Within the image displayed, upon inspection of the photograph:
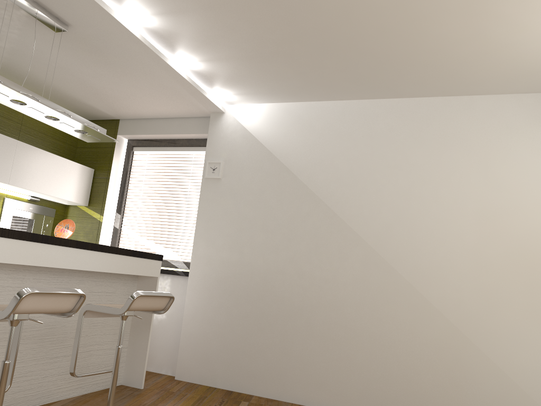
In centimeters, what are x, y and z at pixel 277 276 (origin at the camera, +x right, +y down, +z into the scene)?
(7, 68, 430)

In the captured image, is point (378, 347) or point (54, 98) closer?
point (378, 347)

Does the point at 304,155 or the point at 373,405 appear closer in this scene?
the point at 373,405

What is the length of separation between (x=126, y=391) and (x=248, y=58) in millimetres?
2879

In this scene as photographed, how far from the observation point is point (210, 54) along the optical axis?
3797 millimetres

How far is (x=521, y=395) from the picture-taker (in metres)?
3.47

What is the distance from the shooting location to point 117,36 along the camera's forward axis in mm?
3483

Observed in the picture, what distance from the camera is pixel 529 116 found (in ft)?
12.6

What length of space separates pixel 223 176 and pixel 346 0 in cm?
226

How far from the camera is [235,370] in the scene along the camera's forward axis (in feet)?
14.0

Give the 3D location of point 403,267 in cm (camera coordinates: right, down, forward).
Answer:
(112, 54, 393)

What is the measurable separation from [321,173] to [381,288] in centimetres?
117

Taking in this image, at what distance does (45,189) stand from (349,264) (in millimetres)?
3126

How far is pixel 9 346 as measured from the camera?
7.37 ft

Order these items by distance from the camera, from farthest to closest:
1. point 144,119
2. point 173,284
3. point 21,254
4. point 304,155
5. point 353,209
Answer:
1. point 144,119
2. point 173,284
3. point 304,155
4. point 353,209
5. point 21,254

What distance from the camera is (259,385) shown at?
4156 mm

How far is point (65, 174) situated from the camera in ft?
16.4

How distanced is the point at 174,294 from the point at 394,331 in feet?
7.20

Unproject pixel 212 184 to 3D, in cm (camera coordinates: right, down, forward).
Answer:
(-59, -19, 473)

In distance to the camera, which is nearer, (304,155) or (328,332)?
(328,332)

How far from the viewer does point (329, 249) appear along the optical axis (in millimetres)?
4180

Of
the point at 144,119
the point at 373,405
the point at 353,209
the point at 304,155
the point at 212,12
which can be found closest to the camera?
the point at 212,12

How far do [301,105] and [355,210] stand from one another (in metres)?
1.17
